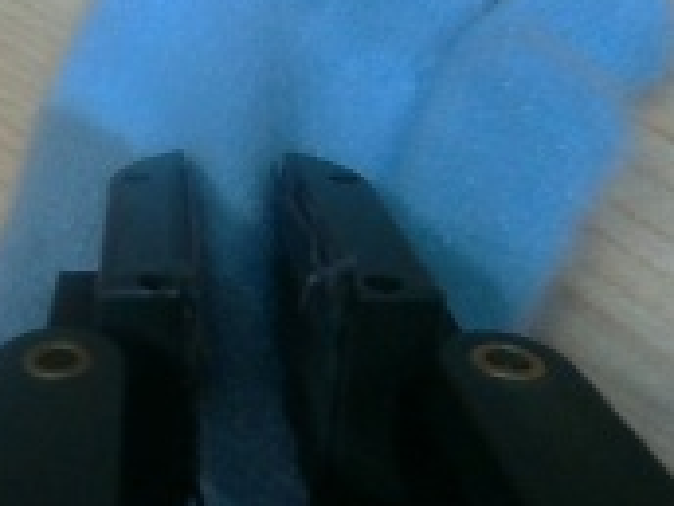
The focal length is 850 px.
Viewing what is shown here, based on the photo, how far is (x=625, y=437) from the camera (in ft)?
0.221

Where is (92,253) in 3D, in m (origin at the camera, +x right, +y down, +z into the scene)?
(-0.028, 0.000, 0.096)

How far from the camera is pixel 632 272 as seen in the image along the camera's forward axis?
4.71 inches

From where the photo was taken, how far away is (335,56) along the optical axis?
10.4 centimetres

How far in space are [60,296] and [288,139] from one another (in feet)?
0.111

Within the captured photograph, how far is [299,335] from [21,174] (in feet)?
0.169

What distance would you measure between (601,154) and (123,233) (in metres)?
0.055

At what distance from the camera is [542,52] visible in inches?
3.97

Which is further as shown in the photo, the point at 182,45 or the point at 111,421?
the point at 182,45

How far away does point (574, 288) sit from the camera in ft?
0.364

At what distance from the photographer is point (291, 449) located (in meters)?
0.092

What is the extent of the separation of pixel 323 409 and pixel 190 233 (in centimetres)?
2.0

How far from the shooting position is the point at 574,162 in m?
0.099

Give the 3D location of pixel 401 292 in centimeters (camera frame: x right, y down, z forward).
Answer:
(0.5, 0.3, 7.6)

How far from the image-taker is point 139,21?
0.105m

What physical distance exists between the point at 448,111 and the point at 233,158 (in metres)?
0.025

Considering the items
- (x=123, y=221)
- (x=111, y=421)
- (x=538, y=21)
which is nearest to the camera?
(x=111, y=421)

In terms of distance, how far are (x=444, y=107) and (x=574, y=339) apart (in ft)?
0.112

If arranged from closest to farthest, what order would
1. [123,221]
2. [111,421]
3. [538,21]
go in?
[111,421] → [123,221] → [538,21]

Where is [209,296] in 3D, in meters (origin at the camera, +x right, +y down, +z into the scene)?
(-0.014, 0.005, 0.094)

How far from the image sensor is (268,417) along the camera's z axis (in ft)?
0.304

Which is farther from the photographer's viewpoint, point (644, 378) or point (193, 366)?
point (644, 378)
